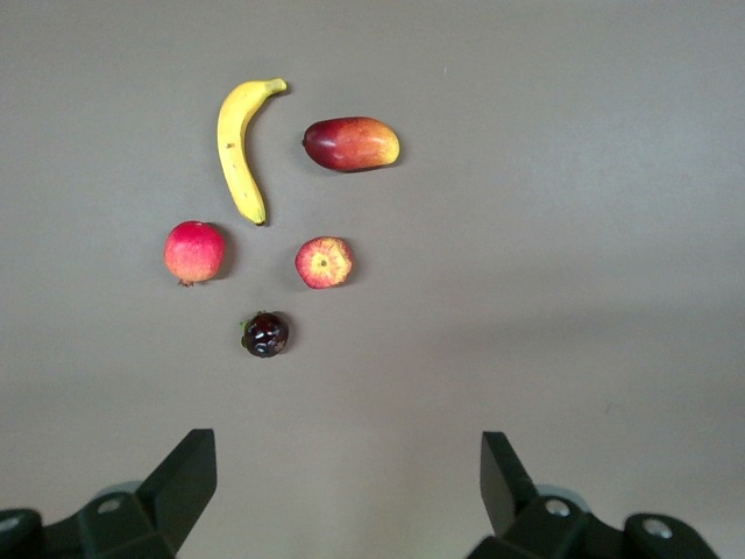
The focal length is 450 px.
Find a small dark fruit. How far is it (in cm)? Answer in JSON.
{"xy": [264, 332], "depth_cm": 59.9}
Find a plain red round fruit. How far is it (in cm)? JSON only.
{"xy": [194, 245], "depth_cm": 56.9}
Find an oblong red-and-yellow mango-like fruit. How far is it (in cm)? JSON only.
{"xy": [350, 142], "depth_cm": 56.1}
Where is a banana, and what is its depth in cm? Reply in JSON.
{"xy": [241, 104], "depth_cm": 58.0}
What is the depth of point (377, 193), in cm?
61.9
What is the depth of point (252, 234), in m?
0.629
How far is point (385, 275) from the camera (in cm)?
63.4
